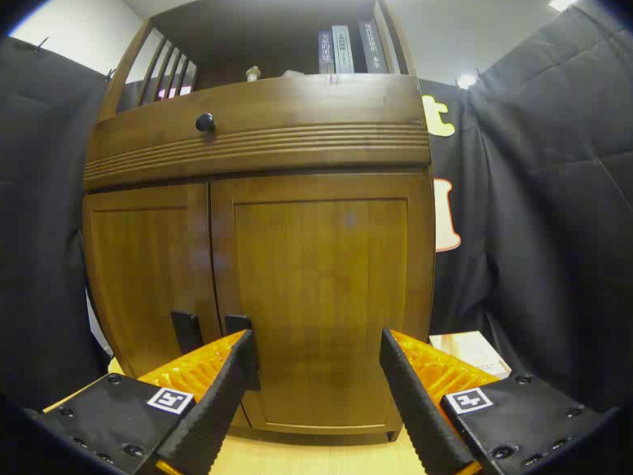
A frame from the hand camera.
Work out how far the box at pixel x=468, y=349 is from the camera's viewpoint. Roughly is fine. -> 57 cm, roughly.
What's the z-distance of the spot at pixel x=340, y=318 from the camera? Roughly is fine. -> Maybe 30 cm.
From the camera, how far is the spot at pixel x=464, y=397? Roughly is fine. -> I'd estimate 6 cm.
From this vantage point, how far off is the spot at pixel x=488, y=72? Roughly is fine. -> About 72 cm from the camera.
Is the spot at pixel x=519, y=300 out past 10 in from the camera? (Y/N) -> Y
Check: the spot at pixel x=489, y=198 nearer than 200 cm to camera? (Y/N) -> Y
